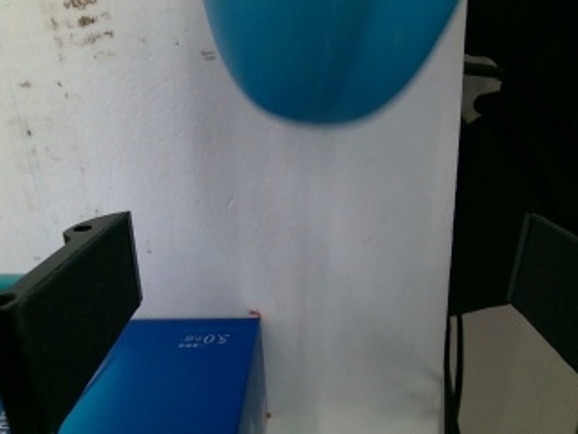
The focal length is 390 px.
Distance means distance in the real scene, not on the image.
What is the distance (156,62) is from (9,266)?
0.194 metres

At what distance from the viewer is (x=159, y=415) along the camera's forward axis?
0.210 metres

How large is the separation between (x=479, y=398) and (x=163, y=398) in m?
1.127

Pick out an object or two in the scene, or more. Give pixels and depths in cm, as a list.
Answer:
- blue box [177,380]: 23.6 cm

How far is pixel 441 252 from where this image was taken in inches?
11.25

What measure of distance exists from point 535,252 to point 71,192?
288 mm

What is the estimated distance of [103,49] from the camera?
10.01 inches

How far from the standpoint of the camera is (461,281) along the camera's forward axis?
0.408m

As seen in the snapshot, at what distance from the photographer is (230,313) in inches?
11.97

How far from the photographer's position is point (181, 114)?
0.866 ft

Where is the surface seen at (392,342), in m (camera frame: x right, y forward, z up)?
(0.082, 0.307, -0.099)

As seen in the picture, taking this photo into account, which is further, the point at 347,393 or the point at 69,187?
the point at 347,393

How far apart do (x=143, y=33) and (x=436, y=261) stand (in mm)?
254

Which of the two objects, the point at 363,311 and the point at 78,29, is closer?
the point at 78,29

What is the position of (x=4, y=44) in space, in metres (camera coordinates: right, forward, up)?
(-0.187, 0.255, 0.113)

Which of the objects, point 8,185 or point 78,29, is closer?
point 78,29

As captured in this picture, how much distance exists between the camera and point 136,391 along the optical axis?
0.749 feet

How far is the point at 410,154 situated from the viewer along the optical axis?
0.875 ft
